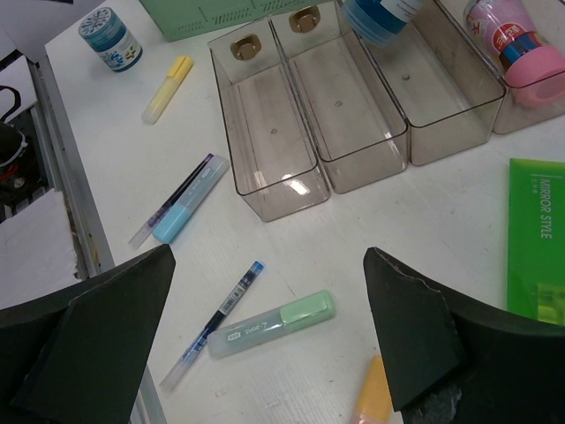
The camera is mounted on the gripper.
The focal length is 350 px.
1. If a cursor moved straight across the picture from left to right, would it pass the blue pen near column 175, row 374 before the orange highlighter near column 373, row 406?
Yes
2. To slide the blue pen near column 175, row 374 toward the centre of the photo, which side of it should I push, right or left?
Left
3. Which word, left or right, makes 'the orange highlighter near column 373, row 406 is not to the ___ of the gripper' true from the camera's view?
Left
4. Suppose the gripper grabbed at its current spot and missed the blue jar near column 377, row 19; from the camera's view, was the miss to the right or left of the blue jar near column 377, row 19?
Left
